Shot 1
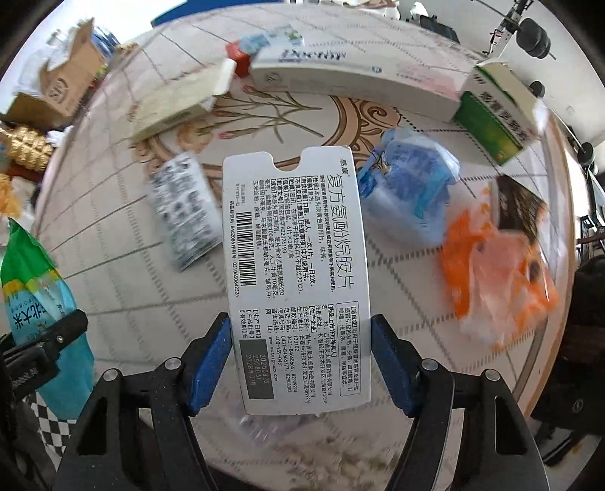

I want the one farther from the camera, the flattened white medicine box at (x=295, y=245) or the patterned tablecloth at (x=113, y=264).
The patterned tablecloth.

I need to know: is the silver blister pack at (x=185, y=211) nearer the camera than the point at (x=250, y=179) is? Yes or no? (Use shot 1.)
No.

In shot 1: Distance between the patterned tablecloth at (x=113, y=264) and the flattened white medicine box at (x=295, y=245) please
18.8 centimetres.

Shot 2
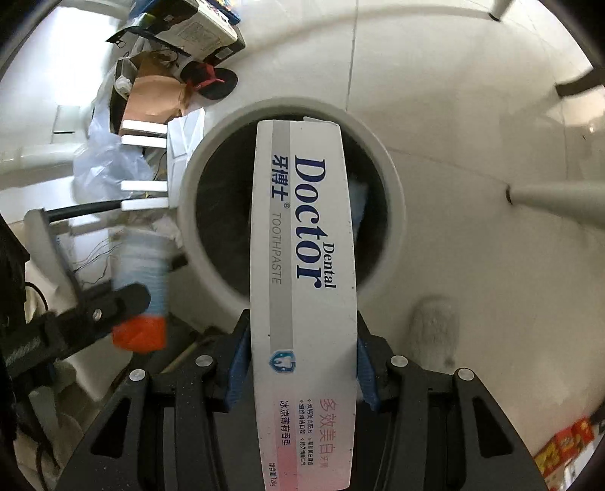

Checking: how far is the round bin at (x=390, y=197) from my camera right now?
19.6 centimetres.

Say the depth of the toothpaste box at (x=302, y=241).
10.5 centimetres.

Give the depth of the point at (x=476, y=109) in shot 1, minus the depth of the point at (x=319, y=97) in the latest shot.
-27.7 centimetres.

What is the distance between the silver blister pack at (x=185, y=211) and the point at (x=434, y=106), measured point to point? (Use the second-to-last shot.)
23.2 centimetres.

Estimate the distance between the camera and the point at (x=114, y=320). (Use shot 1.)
17.5 centimetres.

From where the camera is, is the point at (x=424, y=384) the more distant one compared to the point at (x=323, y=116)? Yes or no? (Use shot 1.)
No.

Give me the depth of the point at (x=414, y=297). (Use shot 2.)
45.2 centimetres.

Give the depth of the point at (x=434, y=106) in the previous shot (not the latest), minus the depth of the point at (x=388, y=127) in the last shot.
-23.3 centimetres.

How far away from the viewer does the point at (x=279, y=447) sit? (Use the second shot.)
8.5 centimetres.

